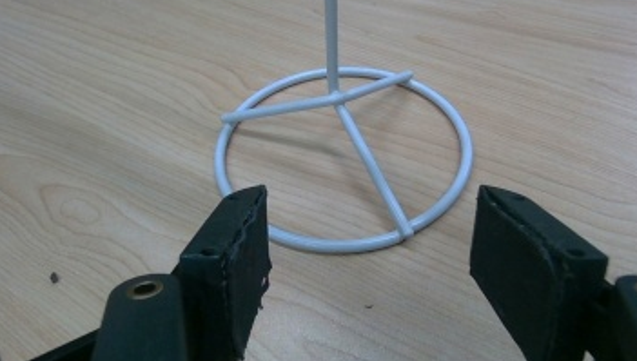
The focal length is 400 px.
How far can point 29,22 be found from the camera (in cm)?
34.1

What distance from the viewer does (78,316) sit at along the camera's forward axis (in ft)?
0.534

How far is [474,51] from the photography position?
0.873ft

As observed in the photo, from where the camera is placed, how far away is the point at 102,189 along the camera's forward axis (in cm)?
20.8

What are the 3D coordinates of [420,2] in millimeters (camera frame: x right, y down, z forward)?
(82, -143, 316)

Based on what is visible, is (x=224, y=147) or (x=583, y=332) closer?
(x=583, y=332)

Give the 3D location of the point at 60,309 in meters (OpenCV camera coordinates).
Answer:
(-0.106, 0.053, 0.166)

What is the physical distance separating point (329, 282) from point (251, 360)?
0.138 feet

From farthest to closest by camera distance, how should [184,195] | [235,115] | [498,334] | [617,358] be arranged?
[235,115], [184,195], [498,334], [617,358]

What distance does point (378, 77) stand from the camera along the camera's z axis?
0.824ft

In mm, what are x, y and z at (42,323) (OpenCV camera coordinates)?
(-111, 58, 162)

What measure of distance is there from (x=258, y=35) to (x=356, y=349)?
0.788 feet

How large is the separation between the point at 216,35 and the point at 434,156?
0.197 m

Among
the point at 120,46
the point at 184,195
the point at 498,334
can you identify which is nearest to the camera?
the point at 498,334

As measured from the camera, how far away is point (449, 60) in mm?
261

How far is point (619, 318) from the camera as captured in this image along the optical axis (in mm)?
60

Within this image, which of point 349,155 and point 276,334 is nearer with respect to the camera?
point 276,334

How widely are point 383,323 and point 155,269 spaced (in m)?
0.101

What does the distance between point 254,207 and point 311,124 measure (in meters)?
0.143

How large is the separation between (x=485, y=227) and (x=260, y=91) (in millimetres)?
181

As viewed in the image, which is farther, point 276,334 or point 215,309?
point 276,334

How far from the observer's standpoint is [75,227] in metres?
0.194

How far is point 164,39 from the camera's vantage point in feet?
1.008
